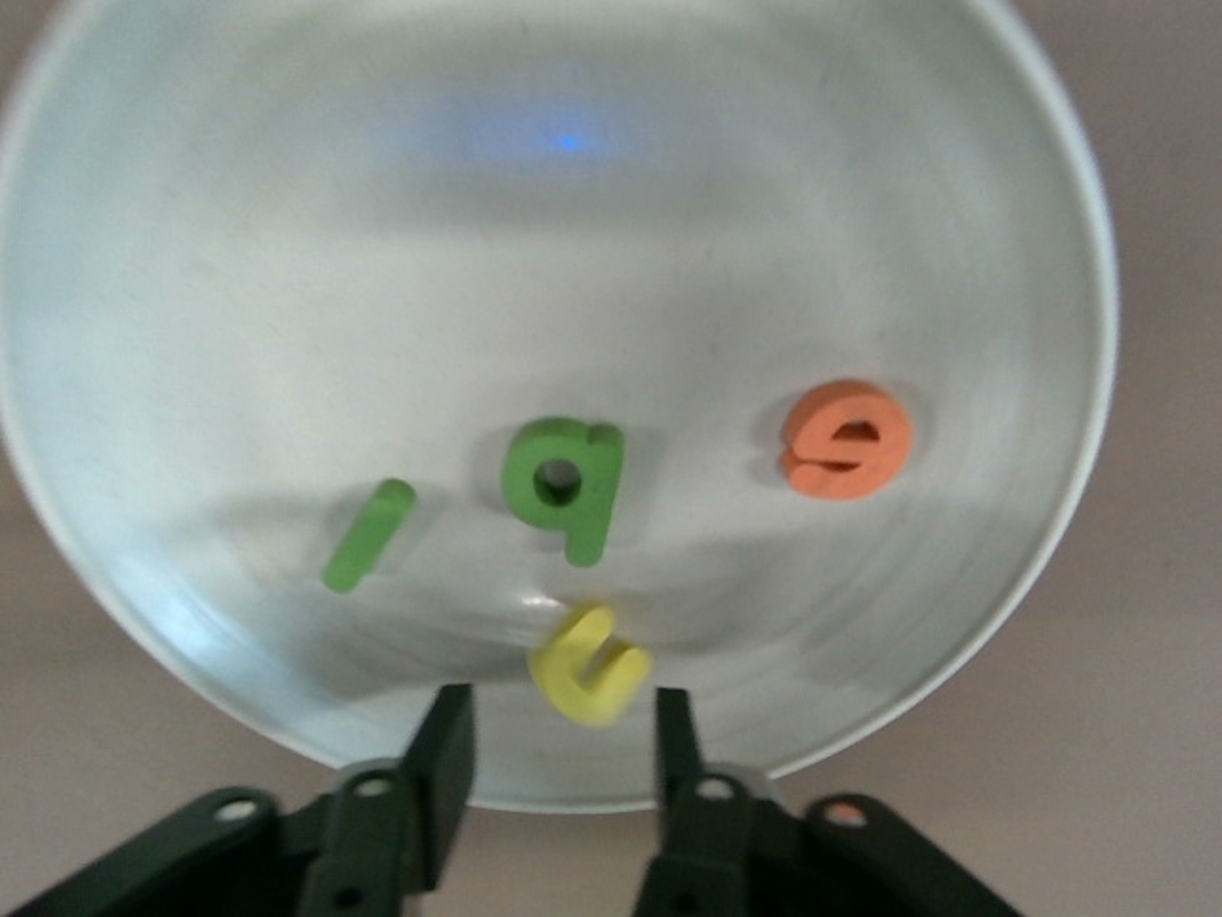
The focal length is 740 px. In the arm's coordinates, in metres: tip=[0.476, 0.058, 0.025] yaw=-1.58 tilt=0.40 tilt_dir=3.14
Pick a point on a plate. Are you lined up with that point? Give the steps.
Plate: at (573, 232)
Where the gripper would land: (570, 664)
Gap right in the picture ≈ 0.004 m
Gap up in the picture ≈ 0.103 m
Picture right, in the arm's axes = (cos(yaw), sin(yaw)) = (cos(-1.58), sin(-1.58)) = (-0.009, -1.000)
Picture up, in the arm's axes = (-sin(yaw), cos(yaw)) = (1.000, -0.009)
Move = gap right × picture right + gap up × picture up = 0.004 × (-0.009, -1.000) + 0.103 × (1.000, -0.009) = (0.103, -0.005) m
Target = tip + move = (0.476, 0.058) + (0.103, -0.005) = (0.579, 0.053) m
Distance to move = √(0.103² + (-0.005)²) = 0.103 m
Lined up (within 0.02 m)? 0.103 ≥ 0.02, so no
